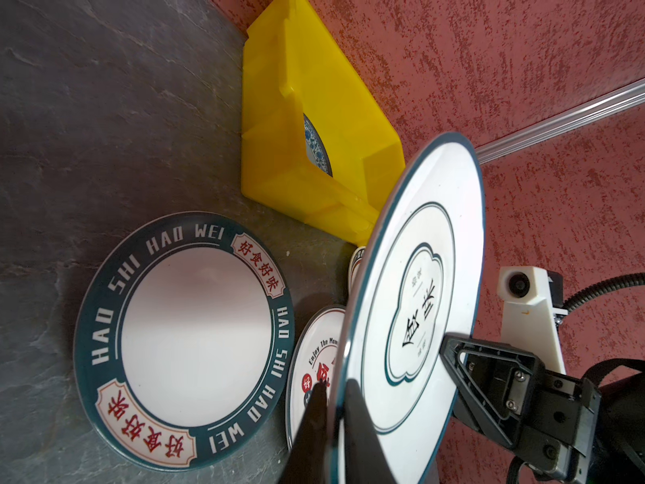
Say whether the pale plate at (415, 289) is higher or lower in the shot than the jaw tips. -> higher
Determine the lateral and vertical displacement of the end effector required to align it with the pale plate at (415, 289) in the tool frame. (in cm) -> right: 4.2 cm; up: 0.1 cm
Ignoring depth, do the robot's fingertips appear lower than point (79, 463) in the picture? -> no
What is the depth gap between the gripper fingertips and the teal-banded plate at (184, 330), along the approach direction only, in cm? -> 9.8 cm
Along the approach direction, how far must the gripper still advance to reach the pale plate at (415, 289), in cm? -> 5.5 cm
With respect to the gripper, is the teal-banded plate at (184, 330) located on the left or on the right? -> left
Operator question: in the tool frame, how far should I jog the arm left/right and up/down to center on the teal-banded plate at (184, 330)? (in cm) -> left: 11.9 cm; down: 6.7 cm
